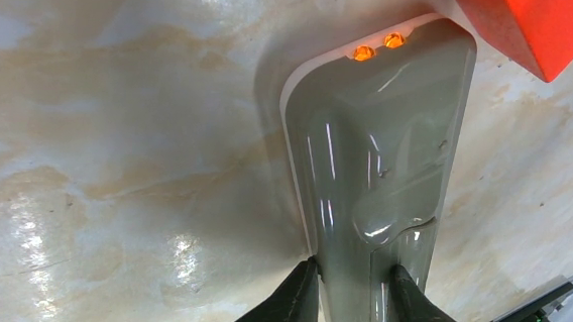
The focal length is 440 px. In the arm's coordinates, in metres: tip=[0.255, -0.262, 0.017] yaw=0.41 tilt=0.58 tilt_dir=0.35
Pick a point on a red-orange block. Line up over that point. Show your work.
Red-orange block: pixel (536, 16)
Going straight down, the gripper lands at: (349, 275)
Gap right in the image ≈ 0.035 m
Gap up in the image ≈ 0.086 m
Image right, in the arm's axes = (cos(yaw), sin(yaw)) = (cos(0.41), sin(0.41)) = (0.917, 0.399)
Image up, in the arm's axes = (-sin(yaw), cos(yaw)) = (-0.399, 0.917)
Move = gap right * image right + gap up * image up = 0.035 * (0.917, 0.399) + 0.086 * (-0.399, 0.917) = (-0.002, 0.093) m
Goal = tip + move = (0.255, -0.262) + (-0.002, 0.093) = (0.253, -0.169) m
Distance to move = sqrt((-0.002)^2 + 0.093^2) = 0.093 m
Lined up before the move (within 0.02 m)? 0.093 >= 0.02, so no
